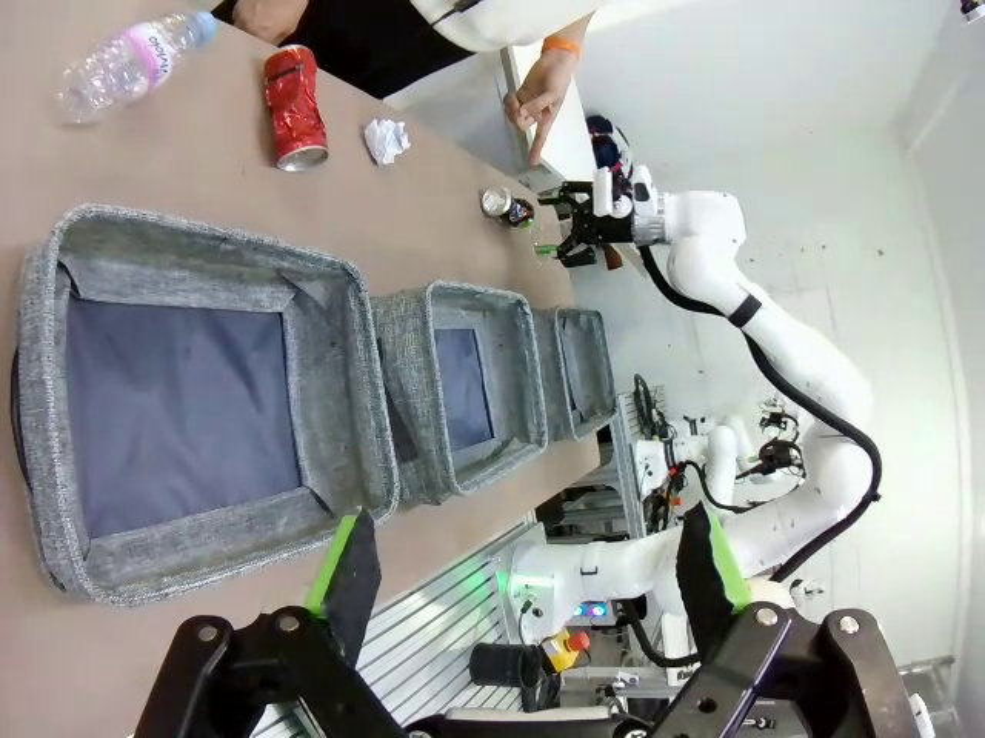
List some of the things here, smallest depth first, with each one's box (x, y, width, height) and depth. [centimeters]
- clear plastic bottle: [58, 12, 159, 111]; 29.8 cm
- crushed red can: [265, 45, 63, 127]; 47.2 cm
- gray fabric basket: [14, 206, 385, 400]; 48.2 cm
- gray fabric basket: [372, 281, 176, 223]; 53.4 cm
- crumpled white paper: [365, 118, 46, 47]; 62.8 cm
- black cylindrical cup: [469, 644, 73, 45]; 89.0 cm
- dark metal can: [482, 188, 52, 40]; 90.8 cm
- gray fabric basket: [534, 309, 82, 132]; 111.8 cm

